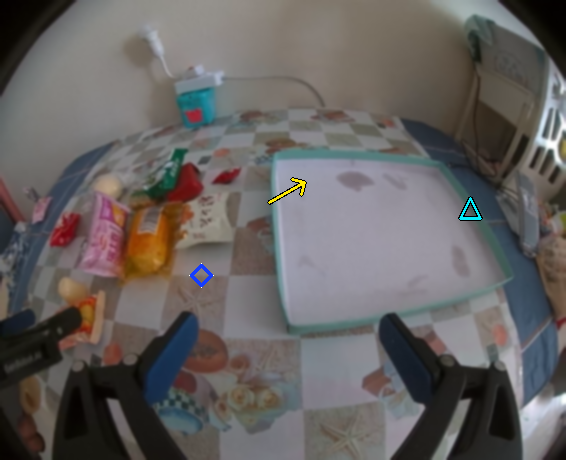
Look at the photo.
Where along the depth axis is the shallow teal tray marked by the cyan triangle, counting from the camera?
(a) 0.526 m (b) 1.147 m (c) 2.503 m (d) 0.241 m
(d)
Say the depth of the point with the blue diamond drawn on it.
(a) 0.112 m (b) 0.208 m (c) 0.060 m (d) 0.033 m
(b)
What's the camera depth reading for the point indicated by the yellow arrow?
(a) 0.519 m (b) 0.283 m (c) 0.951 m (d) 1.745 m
(b)
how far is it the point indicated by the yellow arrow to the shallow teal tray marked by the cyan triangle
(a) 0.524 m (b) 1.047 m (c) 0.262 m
(c)
